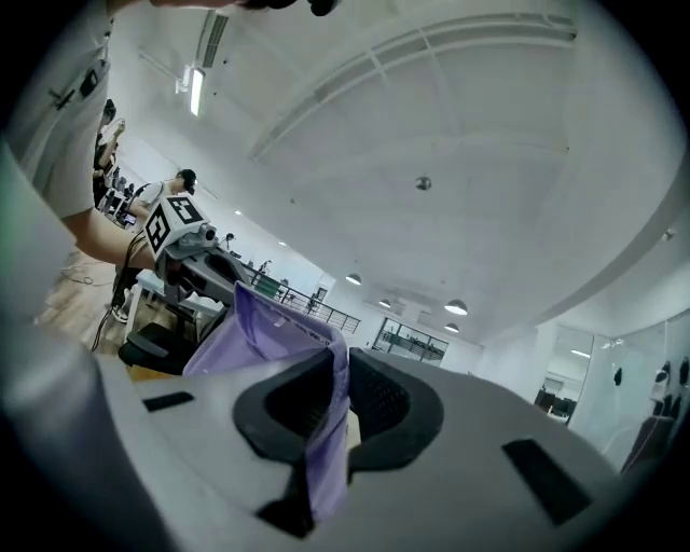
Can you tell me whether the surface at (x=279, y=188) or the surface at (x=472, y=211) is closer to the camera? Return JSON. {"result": "surface at (x=472, y=211)"}
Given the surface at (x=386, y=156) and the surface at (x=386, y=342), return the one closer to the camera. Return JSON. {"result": "surface at (x=386, y=156)"}
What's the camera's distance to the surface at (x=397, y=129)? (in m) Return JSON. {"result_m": 1.76}
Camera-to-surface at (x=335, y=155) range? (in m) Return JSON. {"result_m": 2.56}
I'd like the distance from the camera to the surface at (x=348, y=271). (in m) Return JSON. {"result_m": 5.72}
